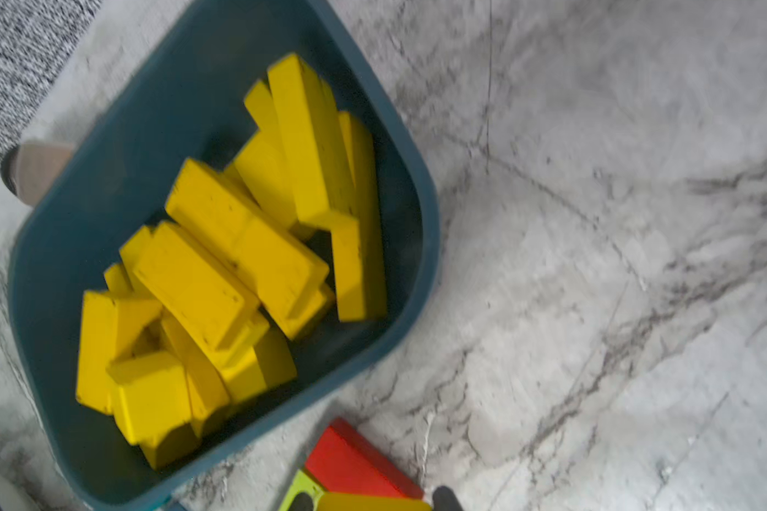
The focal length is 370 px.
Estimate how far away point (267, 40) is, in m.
0.173
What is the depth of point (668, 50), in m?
0.152
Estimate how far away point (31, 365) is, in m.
0.215
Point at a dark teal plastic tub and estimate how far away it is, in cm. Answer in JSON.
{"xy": [175, 115], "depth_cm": 19.0}
